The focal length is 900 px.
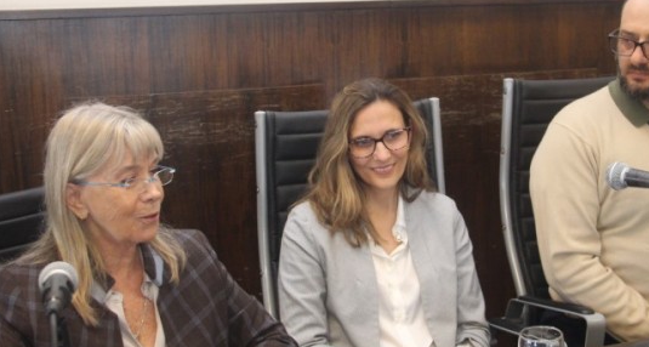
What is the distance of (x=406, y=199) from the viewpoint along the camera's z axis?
7.34ft

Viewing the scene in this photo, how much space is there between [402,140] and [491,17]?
1.09m

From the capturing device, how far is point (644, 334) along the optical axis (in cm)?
219

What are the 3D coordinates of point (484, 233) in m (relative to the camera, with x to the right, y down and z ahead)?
(0.58, 0.22, 3.24)

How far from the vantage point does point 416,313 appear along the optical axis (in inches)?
84.9

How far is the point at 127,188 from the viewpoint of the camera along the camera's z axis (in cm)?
175

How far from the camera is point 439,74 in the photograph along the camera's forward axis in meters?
3.06

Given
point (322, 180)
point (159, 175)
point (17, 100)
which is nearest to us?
point (159, 175)

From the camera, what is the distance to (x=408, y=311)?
7.04 ft

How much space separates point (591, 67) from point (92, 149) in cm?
208

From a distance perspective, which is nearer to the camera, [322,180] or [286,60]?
[322,180]

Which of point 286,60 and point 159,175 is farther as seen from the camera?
point 286,60

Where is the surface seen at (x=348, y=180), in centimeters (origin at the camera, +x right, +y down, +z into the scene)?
(6, 2, 216)

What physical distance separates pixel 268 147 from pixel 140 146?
0.67 metres

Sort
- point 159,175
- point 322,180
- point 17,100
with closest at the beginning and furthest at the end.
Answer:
1. point 159,175
2. point 322,180
3. point 17,100

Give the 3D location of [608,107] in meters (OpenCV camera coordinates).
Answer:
(0.75, -0.17, 2.35)

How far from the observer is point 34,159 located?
2677 millimetres

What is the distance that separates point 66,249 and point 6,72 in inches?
41.2

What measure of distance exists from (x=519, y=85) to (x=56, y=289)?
5.50 feet

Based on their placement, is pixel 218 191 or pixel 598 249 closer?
pixel 598 249

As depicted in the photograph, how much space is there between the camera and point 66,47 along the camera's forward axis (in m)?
2.65

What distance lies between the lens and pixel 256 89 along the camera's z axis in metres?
2.86

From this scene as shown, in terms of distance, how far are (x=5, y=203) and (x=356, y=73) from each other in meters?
1.34
